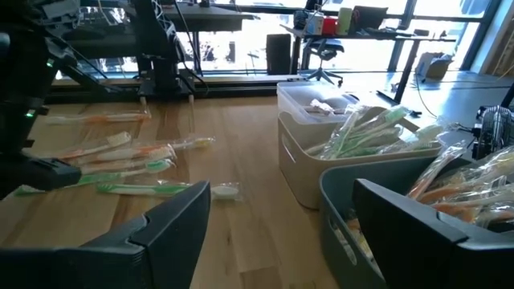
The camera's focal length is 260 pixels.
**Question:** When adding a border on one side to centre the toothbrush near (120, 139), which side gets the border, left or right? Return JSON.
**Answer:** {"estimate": "left"}

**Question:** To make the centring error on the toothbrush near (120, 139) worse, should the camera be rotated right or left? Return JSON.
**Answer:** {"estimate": "right"}

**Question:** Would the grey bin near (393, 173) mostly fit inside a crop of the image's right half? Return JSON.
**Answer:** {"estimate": "yes"}

